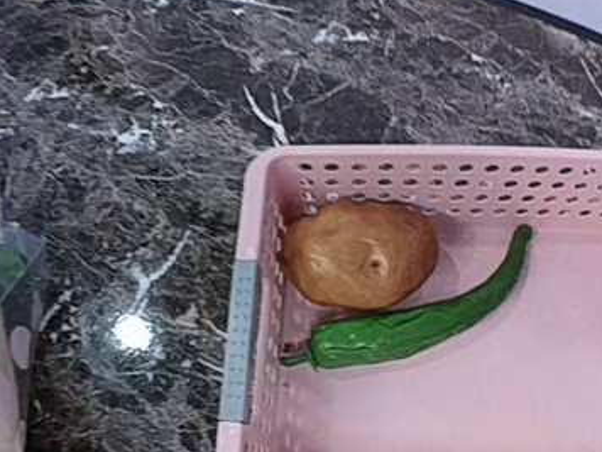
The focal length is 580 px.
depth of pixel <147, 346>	35 cm
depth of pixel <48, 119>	44 cm
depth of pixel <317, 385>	33 cm
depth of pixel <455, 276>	36 cm
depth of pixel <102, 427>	33 cm
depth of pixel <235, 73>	44 cm
